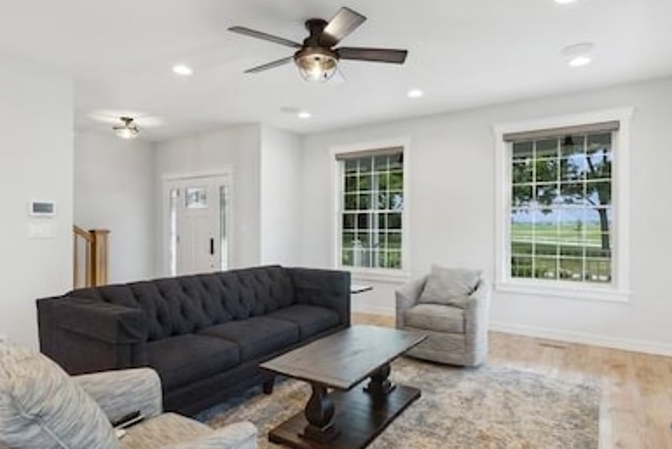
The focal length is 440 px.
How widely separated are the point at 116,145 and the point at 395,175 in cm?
427

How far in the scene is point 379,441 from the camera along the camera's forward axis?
8.05 feet

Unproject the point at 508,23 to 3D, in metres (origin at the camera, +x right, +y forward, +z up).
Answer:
(1.18, 3.05, 1.36)

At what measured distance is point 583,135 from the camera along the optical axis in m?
4.54

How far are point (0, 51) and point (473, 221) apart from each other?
4719 millimetres

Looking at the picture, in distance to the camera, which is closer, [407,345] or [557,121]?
[407,345]

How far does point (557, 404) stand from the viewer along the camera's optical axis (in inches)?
117

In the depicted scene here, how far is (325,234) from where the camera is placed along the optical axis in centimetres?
638

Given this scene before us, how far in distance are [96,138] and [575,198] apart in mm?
6409

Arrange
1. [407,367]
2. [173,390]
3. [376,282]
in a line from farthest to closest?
[376,282] > [407,367] > [173,390]

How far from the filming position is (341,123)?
5.97 metres

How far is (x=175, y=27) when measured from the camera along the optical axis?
3.11 m

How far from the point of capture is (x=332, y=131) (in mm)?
6300

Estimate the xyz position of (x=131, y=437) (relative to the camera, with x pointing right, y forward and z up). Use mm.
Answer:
(-742, 1585, -776)

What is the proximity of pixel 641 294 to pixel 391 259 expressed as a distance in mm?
2757

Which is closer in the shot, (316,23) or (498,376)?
(316,23)

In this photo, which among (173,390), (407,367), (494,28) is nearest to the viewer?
(173,390)

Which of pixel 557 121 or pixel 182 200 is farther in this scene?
pixel 182 200

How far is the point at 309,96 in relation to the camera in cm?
481

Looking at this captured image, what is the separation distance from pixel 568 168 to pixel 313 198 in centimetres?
333

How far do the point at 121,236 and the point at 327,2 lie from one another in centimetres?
546

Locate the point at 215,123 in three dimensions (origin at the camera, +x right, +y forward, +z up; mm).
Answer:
(-1617, 5966, 1351)

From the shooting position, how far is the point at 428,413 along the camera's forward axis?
282 centimetres
